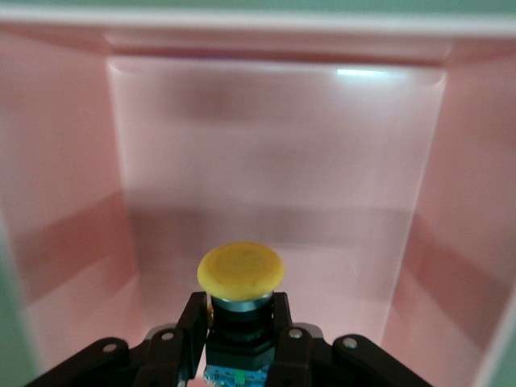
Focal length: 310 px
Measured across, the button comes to 4 cm.
